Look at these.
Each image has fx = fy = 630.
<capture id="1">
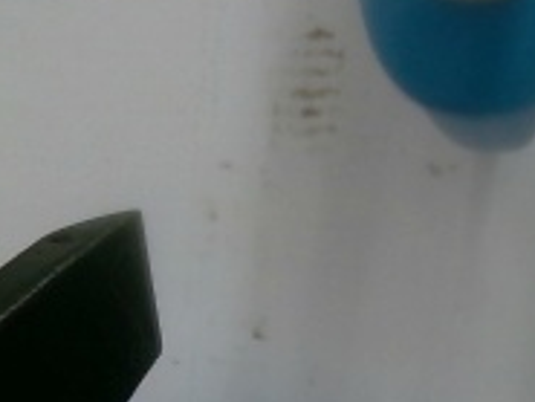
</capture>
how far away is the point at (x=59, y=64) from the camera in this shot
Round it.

43 cm

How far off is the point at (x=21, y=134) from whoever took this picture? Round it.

44 cm

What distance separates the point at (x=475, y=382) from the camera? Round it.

34 cm

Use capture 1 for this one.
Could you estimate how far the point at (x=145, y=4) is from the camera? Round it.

41 cm

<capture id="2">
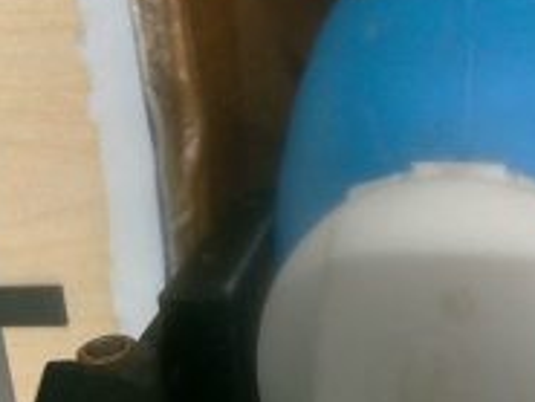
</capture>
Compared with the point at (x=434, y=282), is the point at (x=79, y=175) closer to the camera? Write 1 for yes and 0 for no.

0

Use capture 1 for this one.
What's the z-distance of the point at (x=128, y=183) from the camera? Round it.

41 cm

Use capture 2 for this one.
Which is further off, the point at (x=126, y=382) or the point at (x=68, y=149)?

the point at (x=68, y=149)

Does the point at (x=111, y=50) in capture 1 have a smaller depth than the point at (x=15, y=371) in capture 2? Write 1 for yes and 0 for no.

0

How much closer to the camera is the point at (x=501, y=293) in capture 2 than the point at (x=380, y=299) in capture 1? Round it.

30 cm

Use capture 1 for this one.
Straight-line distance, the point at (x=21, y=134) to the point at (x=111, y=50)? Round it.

8 cm

